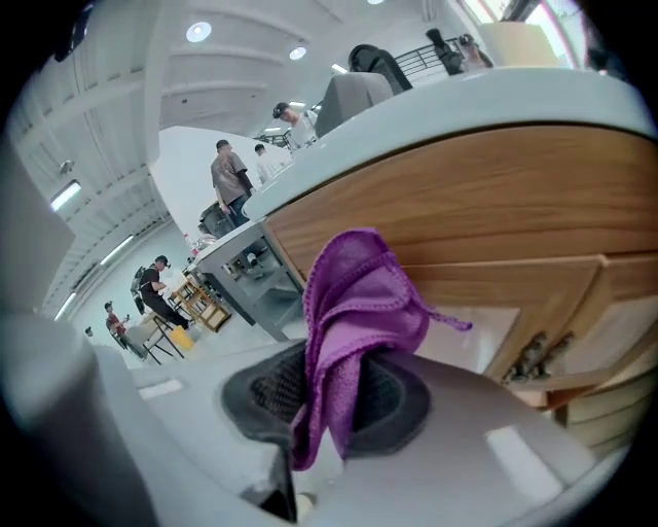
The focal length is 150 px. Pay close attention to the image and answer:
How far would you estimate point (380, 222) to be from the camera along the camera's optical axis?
4.60 inches

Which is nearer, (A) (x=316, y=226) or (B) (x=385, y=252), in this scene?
(B) (x=385, y=252)

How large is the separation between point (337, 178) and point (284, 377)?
0.133 metres

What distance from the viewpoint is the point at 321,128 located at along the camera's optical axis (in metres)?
0.499

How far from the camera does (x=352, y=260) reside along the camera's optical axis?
0.103m

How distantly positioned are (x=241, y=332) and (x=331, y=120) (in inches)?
69.59

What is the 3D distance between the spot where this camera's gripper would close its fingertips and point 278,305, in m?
1.096

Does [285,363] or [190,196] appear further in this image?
[190,196]

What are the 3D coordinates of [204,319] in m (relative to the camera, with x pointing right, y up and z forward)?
(-1.534, -0.714, 1.525)

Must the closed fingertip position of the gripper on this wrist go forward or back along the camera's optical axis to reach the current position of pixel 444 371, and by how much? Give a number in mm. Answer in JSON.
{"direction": "back", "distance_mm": 55}

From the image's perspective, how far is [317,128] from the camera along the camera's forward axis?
0.514m

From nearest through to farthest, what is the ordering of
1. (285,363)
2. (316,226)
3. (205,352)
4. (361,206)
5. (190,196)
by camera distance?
(285,363)
(361,206)
(316,226)
(205,352)
(190,196)

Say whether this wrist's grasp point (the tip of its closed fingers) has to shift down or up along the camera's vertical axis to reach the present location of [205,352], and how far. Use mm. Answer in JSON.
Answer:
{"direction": "down", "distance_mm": 994}

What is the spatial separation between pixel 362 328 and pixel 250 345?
4.711ft

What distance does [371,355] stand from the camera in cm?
7.4

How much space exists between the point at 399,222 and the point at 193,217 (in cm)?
306.8

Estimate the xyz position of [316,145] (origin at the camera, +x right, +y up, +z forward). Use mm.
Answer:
(-10, 81, 94)

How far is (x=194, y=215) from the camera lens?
2040mm

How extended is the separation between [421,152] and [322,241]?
0.366ft

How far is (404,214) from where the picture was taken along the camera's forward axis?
0.104 metres

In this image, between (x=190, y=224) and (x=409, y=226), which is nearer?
(x=409, y=226)

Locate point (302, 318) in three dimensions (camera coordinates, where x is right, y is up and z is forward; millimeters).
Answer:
(-202, -430, 1114)

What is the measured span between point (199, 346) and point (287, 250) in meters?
2.344

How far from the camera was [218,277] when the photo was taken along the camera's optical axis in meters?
0.673

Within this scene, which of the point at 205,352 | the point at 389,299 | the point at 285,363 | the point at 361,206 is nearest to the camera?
the point at 285,363

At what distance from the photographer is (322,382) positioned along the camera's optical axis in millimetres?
71

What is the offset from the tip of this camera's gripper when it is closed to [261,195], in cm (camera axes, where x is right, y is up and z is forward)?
(-6.6, 12.4, 4.5)
